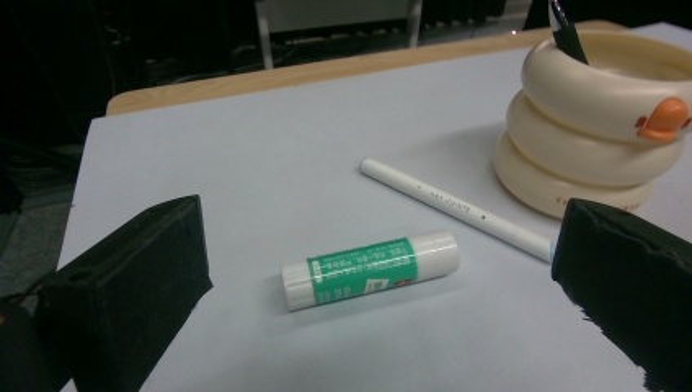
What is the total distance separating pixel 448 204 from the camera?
240 mm

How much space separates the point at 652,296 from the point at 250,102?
0.354m

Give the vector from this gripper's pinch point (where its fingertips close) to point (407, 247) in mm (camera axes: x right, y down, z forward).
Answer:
(23, 20, 79)

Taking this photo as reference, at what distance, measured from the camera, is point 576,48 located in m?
0.205

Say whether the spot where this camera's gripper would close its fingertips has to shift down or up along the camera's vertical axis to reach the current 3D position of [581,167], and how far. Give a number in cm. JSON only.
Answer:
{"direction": "up", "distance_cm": 2.5}

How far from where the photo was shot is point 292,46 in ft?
6.802

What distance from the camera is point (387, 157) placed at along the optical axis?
0.294 meters

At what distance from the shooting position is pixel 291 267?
184 millimetres

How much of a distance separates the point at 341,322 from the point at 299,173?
0.129 meters

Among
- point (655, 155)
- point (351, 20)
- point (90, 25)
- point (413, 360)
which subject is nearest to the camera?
point (413, 360)

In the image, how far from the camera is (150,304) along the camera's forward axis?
2.60 inches

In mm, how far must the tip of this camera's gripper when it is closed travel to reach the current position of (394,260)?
81

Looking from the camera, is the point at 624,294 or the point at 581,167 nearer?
the point at 624,294

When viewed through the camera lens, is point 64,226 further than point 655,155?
Yes

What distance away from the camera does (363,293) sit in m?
0.192

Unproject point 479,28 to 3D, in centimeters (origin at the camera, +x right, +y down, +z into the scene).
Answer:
(92.5, -117.3, 245.6)

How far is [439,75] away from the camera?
41.0 cm

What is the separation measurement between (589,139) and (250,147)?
24.4 centimetres

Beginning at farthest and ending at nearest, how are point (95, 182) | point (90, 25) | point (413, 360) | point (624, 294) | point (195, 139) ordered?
1. point (90, 25)
2. point (195, 139)
3. point (95, 182)
4. point (413, 360)
5. point (624, 294)

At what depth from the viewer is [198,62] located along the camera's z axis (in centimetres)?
166.0

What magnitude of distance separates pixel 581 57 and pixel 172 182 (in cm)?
28.8

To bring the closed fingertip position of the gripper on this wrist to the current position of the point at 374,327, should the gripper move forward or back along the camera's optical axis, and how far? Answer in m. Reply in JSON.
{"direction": "forward", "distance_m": 0.072}

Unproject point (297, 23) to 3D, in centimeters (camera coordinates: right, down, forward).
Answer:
(-22.7, -81.2, 165.7)

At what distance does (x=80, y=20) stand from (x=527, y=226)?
1322 mm

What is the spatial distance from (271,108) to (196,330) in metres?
0.231

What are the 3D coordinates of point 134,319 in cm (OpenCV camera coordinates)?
(-3.7, 2.2, 6.2)

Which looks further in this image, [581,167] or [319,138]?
[319,138]
